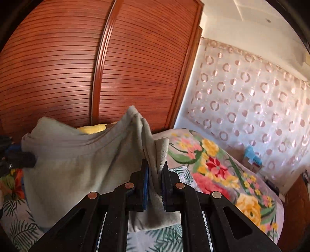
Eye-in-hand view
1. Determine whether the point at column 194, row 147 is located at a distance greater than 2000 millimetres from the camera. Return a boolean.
False
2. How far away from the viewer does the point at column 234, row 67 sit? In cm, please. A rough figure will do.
Around 126 centimetres.
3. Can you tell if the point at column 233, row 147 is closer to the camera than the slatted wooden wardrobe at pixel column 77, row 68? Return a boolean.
False
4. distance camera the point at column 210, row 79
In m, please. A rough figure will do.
Around 1.60 metres.
